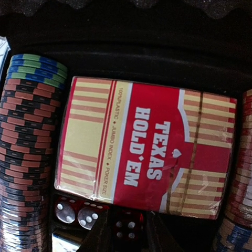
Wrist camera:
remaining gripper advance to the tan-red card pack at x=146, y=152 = 0.4 in
